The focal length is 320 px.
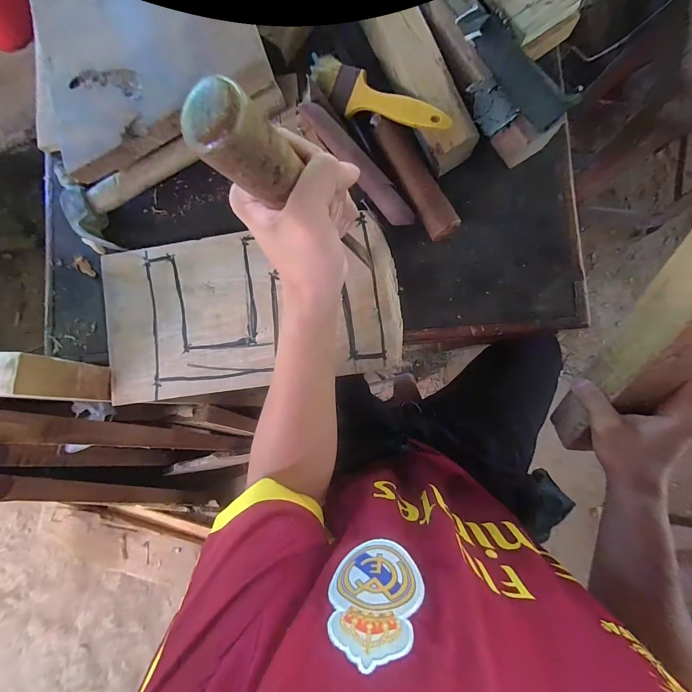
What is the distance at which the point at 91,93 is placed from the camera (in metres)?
0.33

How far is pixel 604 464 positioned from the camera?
0.990 ft

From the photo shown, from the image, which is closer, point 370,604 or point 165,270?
point 370,604

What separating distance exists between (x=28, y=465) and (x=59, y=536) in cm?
84.6

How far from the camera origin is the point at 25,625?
1.09 meters

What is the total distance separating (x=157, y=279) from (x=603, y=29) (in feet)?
4.20

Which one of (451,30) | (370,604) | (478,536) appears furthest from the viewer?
(451,30)

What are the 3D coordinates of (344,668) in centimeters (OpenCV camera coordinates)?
(-0.1, 14.9, 14.7)

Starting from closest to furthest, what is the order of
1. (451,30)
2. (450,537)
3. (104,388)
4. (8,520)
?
(450,537) < (451,30) < (104,388) < (8,520)

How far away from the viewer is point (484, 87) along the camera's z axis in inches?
11.89

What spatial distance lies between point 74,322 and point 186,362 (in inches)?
6.52

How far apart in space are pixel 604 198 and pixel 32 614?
2.33 meters

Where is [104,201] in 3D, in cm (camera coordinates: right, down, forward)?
(-28.6, -17.2, 37.1)

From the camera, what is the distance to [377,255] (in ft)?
1.11

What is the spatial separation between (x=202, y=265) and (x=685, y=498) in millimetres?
1437

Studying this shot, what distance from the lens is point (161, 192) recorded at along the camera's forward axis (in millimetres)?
378

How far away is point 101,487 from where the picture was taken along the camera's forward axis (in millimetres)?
669

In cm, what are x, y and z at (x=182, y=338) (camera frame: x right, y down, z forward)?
(-18.8, -1.0, 36.1)

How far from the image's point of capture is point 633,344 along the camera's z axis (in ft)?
0.89

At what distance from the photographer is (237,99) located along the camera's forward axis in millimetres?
125

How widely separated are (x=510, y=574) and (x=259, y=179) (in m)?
0.31

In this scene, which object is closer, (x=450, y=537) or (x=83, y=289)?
(x=450, y=537)
